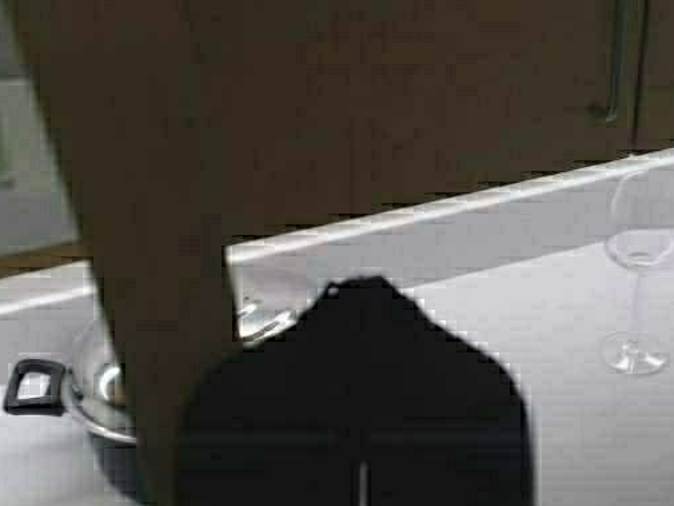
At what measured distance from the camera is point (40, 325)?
2.997 ft

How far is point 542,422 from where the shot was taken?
0.820 meters

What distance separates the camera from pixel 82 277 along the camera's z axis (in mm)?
895

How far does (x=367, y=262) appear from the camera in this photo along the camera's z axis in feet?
3.173

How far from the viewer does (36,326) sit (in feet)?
2.997
